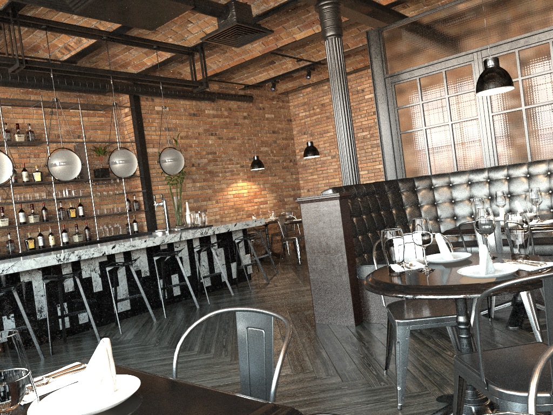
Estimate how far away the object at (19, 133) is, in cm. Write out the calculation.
Endpoints: (18, 123), (18, 141)
Physical size ≈ 25.9 cm
Apparent size = 141 - 123 = 18 px
Focal length ≈ 480 px
Depth = focal length * physical size / apparent size = 480 * 25.9 / 18 = 690.7 cm
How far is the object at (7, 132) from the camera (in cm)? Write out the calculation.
Endpoints: (6, 123), (8, 141)
Physical size ≈ 24.8 cm
Apparent size = sqrt((8 - 6)^2 + (141 - 123)^2) = 18 px
Depth = focal length * physical size / apparent size = 480 * 24.8 / 18 = 661.3 cm
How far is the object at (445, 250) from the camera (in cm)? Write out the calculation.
Endpoints: (426, 256), (470, 256)
Physical size ≈ 22.3 cm
Apparent size = 470 - 426 = 44 px
Depth = focal length * physical size / apparent size = 480 * 22.3 / 44 = 243.3 cm
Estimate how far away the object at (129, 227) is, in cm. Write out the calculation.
Endpoints: (128, 221), (130, 234)
Physical size ≈ 21.3 cm
Apparent size = sqrt((130 - 128)^2 + (234 - 221)^2) = 13 px
Depth = focal length * physical size / apparent size = 480 * 21.3 / 13 = 786.5 cm
